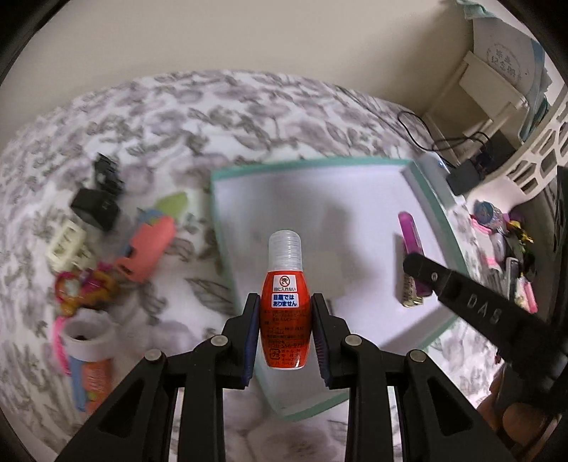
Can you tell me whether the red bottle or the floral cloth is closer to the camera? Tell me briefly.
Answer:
Closer: the red bottle
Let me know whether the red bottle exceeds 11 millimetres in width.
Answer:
yes
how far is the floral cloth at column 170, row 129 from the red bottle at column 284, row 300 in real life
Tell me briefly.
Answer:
roughly 278 millimetres
